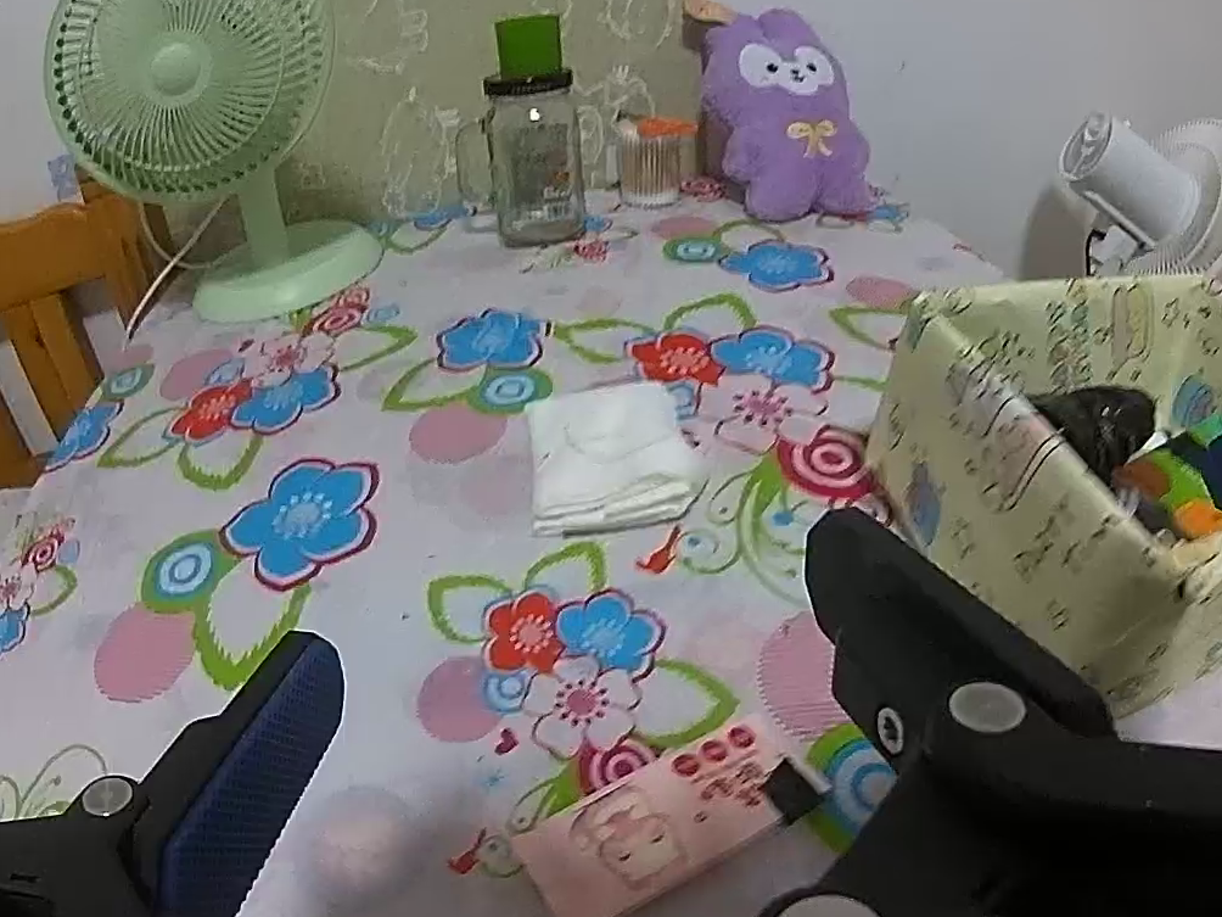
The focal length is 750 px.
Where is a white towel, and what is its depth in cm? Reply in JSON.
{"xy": [616, 460], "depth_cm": 32.2}
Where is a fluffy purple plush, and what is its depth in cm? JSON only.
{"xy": [772, 82], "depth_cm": 60.1}
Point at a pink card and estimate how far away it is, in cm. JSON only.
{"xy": [690, 808], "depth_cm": 20.6}
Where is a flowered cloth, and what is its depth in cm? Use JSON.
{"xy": [332, 473], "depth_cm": 36.3}
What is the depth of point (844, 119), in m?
0.62
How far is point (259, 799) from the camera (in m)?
0.08
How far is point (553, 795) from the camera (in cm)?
22.2
